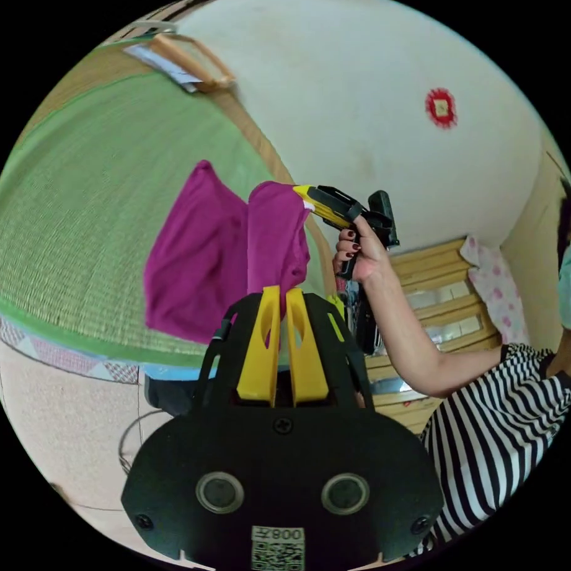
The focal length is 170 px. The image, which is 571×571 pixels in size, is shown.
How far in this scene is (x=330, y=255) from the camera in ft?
5.36

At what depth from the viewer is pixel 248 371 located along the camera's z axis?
6.7 centimetres

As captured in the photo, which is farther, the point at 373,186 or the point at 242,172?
the point at 373,186

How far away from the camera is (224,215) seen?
32.6cm

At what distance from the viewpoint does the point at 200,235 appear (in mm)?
262

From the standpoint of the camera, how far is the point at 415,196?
1060 millimetres

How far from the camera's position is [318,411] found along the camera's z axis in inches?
1.92

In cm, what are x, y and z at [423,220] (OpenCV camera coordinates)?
(129.9, -62.9, 127.7)

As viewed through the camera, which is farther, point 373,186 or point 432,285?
point 432,285

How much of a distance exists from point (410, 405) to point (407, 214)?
178.6cm

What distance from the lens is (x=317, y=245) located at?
121.4cm

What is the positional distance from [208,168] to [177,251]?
0.23 meters

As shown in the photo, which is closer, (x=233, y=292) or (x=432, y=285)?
(x=233, y=292)

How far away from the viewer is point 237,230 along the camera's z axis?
35.9 cm

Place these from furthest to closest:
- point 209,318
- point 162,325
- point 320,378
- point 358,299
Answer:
point 358,299
point 209,318
point 162,325
point 320,378

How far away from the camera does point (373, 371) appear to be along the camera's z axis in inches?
58.12

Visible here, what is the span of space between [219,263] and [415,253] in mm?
2160

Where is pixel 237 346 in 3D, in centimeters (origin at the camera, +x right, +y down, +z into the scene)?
(-2.3, 2.9, 7.7)

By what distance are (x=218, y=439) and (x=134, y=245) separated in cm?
24.6

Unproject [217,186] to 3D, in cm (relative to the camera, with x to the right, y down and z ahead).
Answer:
(-14.2, -20.8, 31.8)

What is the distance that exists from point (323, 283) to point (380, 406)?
54.89 inches

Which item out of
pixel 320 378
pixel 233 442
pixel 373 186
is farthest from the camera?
pixel 373 186

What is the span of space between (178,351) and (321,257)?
1.13 m
